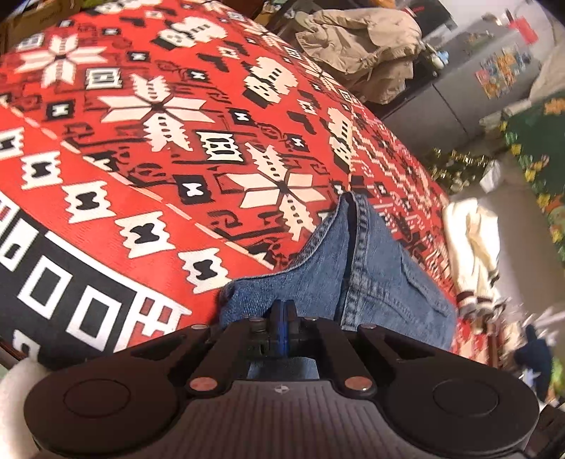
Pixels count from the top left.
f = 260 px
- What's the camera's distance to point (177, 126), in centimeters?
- It's 18.5 centimeters away.
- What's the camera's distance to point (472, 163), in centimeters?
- It's 125.6 centimeters away.
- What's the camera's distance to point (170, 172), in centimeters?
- It's 16.8 centimeters away.
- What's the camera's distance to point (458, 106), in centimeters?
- It's 121.7 centimeters away.
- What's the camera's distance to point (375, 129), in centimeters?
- It's 45.4 centimeters away.
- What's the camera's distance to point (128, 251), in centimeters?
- It's 13.4 centimeters away.
